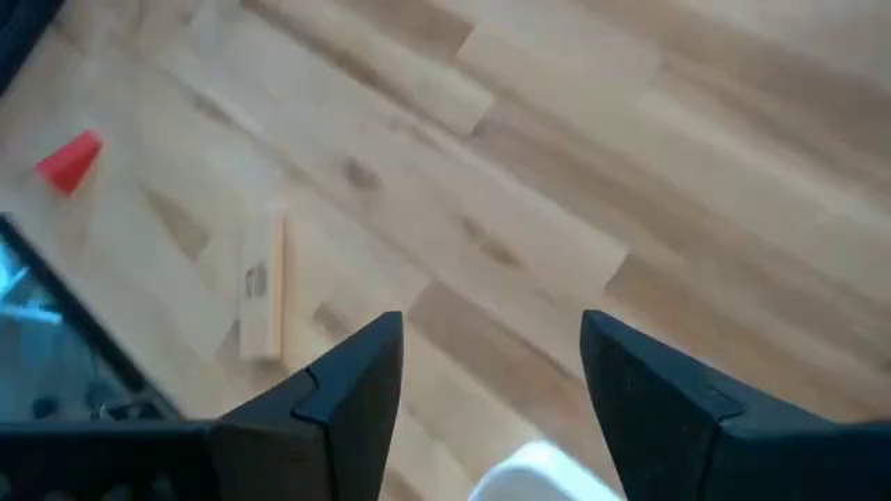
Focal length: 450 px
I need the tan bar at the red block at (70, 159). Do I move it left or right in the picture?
left
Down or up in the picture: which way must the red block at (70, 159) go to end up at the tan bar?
down
